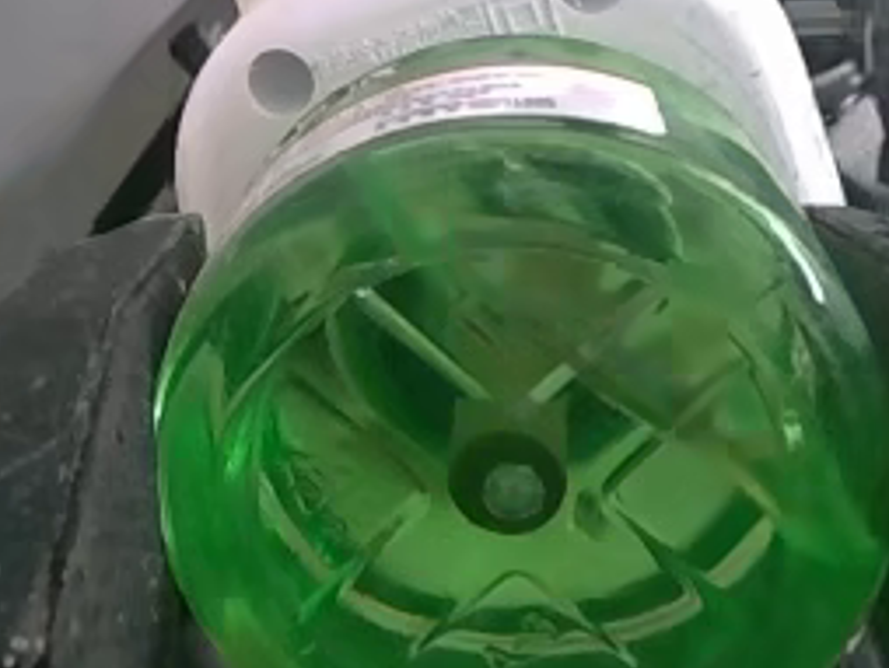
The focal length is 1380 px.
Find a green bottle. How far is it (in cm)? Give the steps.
Position in the image: (516, 470)
Endpoints: (189, 604), (825, 265)
Apparent size = √((825 − 189)² + (604 − 265)²) = 721 px
Actual size ≈ 4.3 cm
Distance from the camera = focal length × actual size / apparent size = 1380 × 4.3 / 721 = 8.2 cm
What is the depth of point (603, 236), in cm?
7.9
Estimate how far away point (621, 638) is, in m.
0.084
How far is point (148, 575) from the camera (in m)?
0.079
